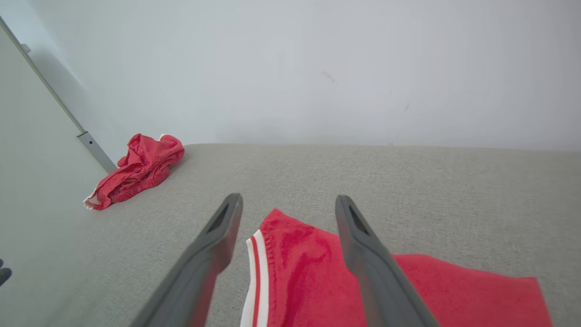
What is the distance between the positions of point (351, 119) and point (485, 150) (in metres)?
0.29

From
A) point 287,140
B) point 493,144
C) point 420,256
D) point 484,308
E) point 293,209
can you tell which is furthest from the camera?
point 287,140

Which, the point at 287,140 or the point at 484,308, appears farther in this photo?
the point at 287,140

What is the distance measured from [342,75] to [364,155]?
0.768 feet

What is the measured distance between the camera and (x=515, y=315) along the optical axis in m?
0.16

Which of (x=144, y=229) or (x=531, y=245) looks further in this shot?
(x=144, y=229)

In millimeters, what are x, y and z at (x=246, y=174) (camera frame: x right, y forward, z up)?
(-71, 387, -17)

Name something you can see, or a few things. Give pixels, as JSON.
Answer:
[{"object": "folded garment", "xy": [311, 279]}]

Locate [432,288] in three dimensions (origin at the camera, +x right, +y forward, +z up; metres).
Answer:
(0.112, 0.184, -0.099)

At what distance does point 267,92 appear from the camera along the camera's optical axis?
2.055ft

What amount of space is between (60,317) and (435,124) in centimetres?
66.9

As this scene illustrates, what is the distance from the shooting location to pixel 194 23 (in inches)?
22.83

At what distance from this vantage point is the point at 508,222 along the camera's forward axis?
22.2cm

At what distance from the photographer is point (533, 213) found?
0.736ft

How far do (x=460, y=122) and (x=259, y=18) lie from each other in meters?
0.47

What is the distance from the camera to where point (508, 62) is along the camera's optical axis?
38.0 cm

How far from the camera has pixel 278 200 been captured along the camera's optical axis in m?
0.31

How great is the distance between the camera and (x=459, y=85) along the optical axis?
1.417 feet
